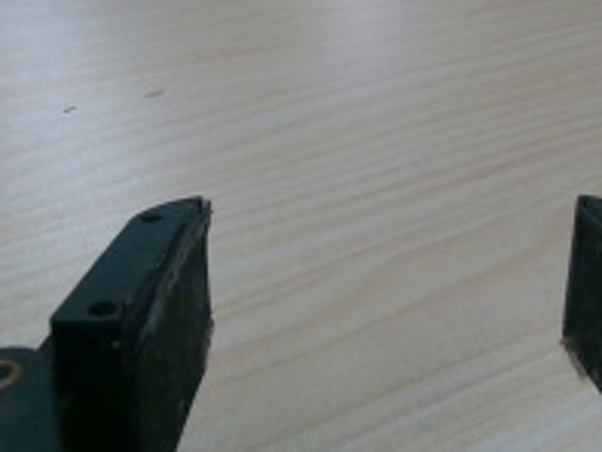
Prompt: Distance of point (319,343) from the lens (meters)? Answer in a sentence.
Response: From the lens, point (319,343) is about 0.161m away.

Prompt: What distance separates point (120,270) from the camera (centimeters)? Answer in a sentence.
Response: From the lens, point (120,270) is about 8.0cm away.

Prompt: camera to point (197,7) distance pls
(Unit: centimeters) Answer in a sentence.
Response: From the viewpoint of this photo, point (197,7) is 32.7cm away.

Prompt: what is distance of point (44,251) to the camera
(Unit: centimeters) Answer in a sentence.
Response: Point (44,251) is at a depth of 18.7cm.

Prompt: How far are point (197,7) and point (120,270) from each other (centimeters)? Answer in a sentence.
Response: Measured in 3D, the distance from point (197,7) to point (120,270) is 27.3cm.

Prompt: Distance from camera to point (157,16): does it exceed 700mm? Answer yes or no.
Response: No

